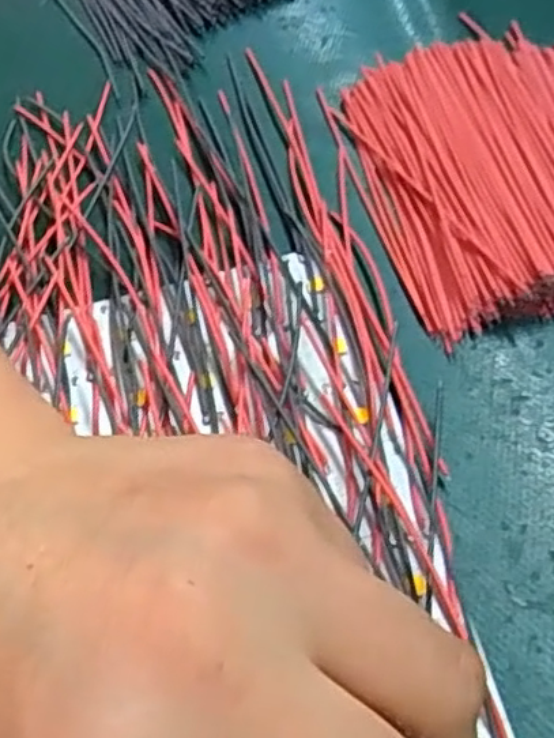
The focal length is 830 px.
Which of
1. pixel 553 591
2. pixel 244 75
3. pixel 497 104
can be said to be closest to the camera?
pixel 553 591

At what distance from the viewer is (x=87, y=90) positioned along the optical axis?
31.9 cm

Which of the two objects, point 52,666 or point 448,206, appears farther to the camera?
point 448,206

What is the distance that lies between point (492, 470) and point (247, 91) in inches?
6.91

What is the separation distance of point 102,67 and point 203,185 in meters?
0.089

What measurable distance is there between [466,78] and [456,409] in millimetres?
128

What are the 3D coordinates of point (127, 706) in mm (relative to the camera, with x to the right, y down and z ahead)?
(-19, 43, 109)

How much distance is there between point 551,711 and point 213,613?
0.101m

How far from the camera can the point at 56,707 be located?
4.36 inches

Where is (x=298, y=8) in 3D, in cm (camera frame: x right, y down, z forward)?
(0.9, -15.3, 34.2)

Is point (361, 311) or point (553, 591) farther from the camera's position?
point (361, 311)

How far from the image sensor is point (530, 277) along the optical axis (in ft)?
0.751

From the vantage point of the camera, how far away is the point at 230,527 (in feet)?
0.423

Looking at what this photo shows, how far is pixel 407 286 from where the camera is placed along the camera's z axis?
0.245 m

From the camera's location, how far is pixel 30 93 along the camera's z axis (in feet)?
1.067

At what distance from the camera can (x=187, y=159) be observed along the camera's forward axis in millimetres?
287

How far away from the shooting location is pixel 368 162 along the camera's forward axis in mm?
278

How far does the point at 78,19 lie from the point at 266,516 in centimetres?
29.2

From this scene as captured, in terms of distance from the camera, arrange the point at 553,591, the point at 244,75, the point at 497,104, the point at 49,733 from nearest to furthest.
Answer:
1. the point at 49,733
2. the point at 553,591
3. the point at 497,104
4. the point at 244,75

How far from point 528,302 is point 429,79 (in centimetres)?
10.0

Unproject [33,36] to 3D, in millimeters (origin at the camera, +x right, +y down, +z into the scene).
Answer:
(-104, -142, 349)

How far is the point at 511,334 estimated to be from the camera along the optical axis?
23.6 cm

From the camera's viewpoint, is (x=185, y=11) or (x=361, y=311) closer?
(x=361, y=311)
